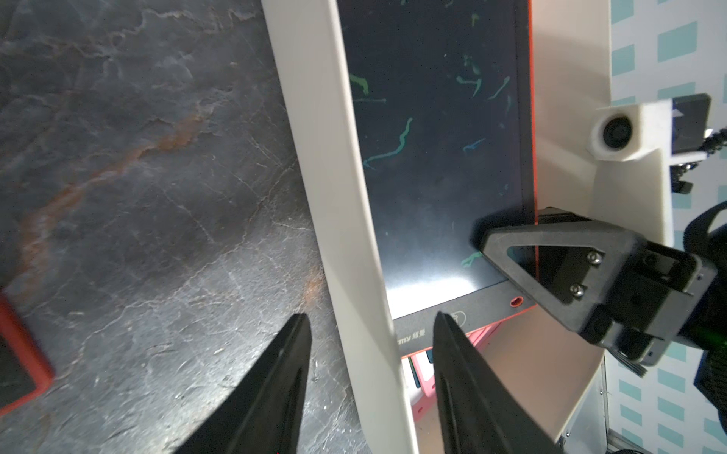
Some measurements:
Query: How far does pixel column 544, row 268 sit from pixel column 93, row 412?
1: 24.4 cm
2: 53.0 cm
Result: 1
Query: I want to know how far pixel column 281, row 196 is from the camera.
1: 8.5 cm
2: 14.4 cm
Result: 2
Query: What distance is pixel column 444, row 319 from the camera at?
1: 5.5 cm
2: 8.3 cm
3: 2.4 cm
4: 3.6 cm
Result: 2
